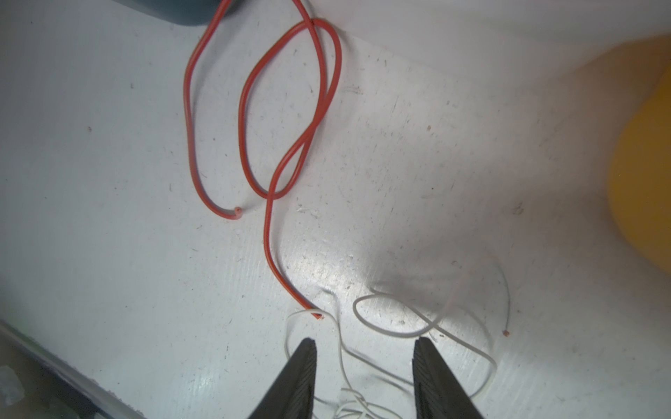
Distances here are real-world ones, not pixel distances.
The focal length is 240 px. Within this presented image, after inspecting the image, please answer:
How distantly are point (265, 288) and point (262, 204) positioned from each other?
5.2cm

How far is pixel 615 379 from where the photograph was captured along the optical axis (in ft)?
0.340

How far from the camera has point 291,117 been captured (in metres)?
0.135

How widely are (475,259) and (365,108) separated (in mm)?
92

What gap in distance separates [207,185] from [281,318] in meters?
0.097

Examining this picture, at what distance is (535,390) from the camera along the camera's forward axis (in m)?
0.113

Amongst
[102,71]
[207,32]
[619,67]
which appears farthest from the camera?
[102,71]

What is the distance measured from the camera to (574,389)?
0.356ft

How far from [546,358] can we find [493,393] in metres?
0.031

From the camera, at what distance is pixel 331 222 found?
13.6 centimetres

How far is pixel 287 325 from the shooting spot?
0.150 meters

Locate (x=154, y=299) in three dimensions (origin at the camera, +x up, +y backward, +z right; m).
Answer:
(-0.061, -0.183, -0.157)

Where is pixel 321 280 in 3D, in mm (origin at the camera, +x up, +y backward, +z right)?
(-36, -141, -20)

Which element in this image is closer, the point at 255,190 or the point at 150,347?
the point at 255,190

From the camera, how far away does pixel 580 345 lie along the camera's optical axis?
0.107 metres

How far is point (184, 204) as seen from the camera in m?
0.165

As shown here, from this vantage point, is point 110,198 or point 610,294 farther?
point 110,198

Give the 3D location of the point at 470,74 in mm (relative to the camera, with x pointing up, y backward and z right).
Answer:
(62, -109, 53)

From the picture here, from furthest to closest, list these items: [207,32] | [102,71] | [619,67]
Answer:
[102,71] → [207,32] → [619,67]

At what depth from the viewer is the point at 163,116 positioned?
162mm

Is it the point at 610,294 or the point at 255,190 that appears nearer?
the point at 610,294

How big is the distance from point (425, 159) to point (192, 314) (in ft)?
0.626

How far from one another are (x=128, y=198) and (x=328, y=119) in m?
0.173
